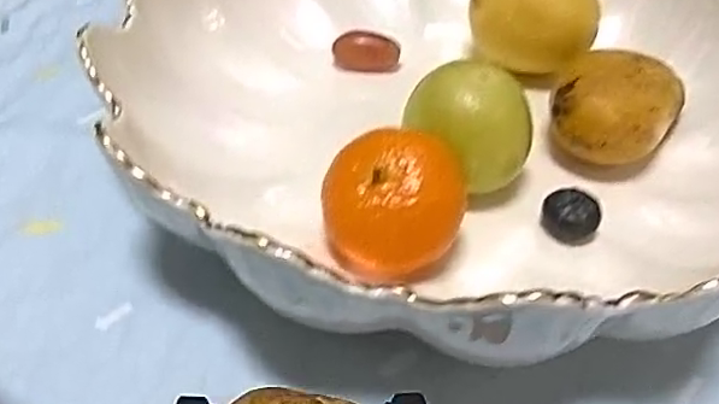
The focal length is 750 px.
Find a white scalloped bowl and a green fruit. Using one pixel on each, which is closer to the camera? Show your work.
White scalloped bowl: at (192, 65), depth ≈ 29.8 cm
Green fruit: at (469, 107), depth ≈ 24.6 cm
Compare the depths: 24.6 < 29.8
Answer: green fruit
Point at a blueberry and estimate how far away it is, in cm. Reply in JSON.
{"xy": [570, 215], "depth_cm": 24.7}
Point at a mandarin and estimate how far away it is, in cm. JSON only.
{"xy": [394, 203], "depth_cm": 22.2}
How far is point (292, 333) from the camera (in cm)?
23.8
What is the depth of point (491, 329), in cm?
16.9
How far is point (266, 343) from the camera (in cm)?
23.6
